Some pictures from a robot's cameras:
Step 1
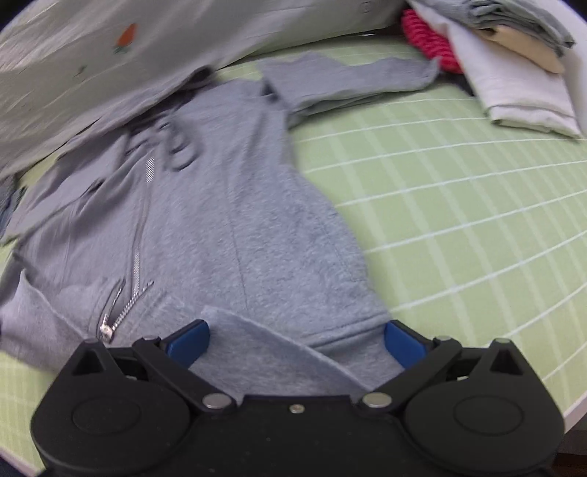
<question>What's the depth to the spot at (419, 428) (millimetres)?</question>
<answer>around 44 millimetres</answer>
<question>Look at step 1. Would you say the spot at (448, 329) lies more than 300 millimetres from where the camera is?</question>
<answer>no</answer>
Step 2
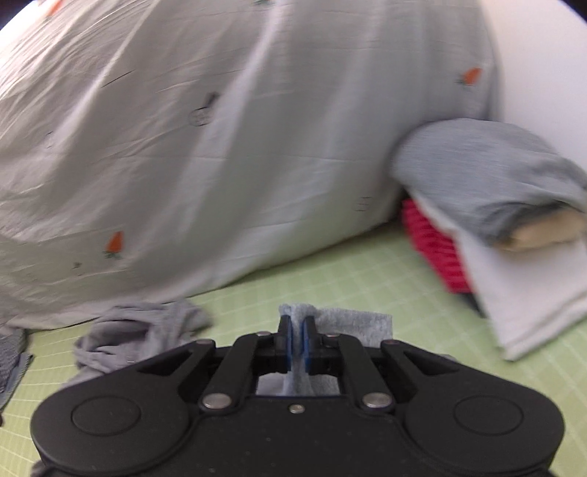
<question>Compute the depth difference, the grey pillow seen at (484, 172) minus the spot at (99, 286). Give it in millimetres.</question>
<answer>around -212 millimetres</answer>
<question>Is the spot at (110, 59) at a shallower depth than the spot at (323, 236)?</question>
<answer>yes</answer>
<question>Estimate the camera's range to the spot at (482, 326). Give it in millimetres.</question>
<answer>around 275 millimetres</answer>
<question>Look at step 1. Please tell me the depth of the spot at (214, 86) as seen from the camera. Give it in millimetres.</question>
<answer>around 352 millimetres</answer>
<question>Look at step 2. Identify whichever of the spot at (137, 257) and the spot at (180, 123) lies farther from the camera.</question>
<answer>the spot at (137, 257)</answer>
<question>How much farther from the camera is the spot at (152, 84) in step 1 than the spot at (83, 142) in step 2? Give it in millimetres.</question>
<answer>114 millimetres</answer>
